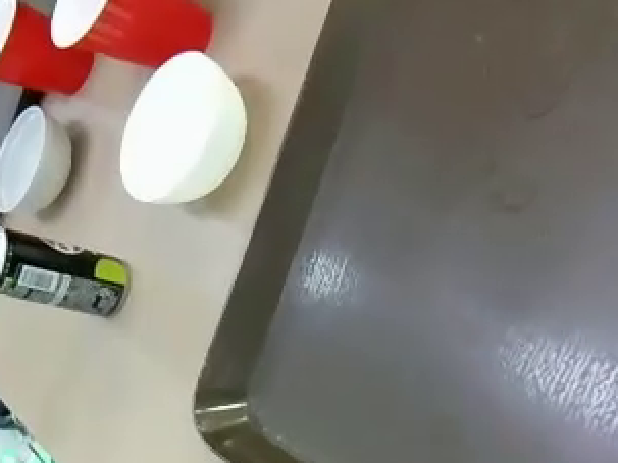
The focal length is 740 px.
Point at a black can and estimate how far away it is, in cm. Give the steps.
Location: (27, 268)
Opposite edges: (45, 302), (61, 242)
Size in the image = sqrt((61 - 45)^2 + (302 - 242)^2) = 62 px
Actual size ≈ 4.8 cm
Depth = focal length * actual size / size in the image = 740 * 4.8 / 62 = 57.3 cm
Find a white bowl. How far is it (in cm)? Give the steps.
Location: (186, 129)
Opposite edges: (150, 203), (218, 66)
Size in the image = sqrt((218 - 150)^2 + (203 - 66)^2) = 153 px
Actual size ≈ 10.5 cm
Depth = focal length * actual size / size in the image = 740 * 10.5 / 153 = 50.8 cm
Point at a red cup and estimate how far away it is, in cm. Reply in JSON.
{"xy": [117, 9], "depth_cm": 51.7}
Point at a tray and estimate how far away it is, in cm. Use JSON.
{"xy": [476, 323], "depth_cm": 34.6}
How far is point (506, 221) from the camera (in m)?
0.341
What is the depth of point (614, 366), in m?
0.286
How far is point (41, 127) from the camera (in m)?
0.713
